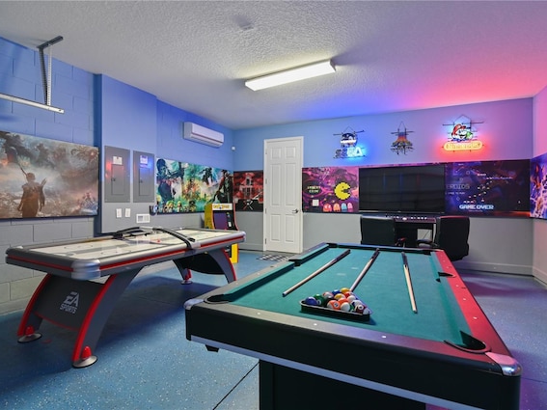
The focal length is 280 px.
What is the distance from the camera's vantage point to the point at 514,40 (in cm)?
274

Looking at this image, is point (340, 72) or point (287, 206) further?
point (287, 206)

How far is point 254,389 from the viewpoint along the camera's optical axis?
1794 mm

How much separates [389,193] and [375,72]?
2294mm

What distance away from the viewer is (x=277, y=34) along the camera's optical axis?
2.82 m

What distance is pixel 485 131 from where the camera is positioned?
15.0ft

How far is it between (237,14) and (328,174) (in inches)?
146

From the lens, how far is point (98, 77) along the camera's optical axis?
384cm

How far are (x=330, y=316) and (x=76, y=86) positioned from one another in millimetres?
4228

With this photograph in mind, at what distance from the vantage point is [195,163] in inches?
222

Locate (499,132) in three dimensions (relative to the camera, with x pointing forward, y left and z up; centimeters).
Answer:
(449, -378, 121)

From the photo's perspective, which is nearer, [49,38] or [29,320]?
[29,320]

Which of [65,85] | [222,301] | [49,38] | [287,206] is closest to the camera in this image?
[222,301]

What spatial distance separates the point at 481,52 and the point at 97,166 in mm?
4899

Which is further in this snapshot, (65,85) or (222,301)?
(65,85)

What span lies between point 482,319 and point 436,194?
14.2 ft

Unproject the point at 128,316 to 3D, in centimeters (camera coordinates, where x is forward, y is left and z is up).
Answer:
(294, 149, -116)

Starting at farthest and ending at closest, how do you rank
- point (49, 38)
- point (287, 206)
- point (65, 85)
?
point (287, 206)
point (65, 85)
point (49, 38)

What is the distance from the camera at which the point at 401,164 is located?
201 inches

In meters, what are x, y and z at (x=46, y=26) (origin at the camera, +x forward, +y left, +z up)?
(2.80, 2.19, 1.73)

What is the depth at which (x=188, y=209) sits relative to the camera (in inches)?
215

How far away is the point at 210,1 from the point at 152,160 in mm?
2809

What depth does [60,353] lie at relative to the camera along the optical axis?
2.28 m
